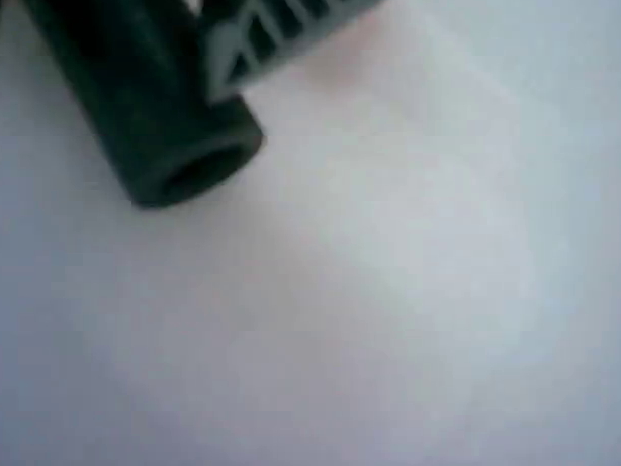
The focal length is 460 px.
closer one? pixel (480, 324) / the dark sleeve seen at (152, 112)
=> Checking pixel (480, 324) against the dark sleeve seen at (152, 112), the one with less depth is the dark sleeve seen at (152, 112).
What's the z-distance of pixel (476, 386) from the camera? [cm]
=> The camera sees pixel (476, 386) at a depth of 17.2 cm.
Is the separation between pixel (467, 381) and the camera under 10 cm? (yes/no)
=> No
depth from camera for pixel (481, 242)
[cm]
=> The depth of pixel (481, 242) is 15.7 cm.
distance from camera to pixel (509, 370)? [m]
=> Pixel (509, 370) sits 0.170 m from the camera.
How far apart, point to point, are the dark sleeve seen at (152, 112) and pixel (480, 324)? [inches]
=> As the crow flies, the dark sleeve seen at (152, 112) to pixel (480, 324) is 5.1 in.
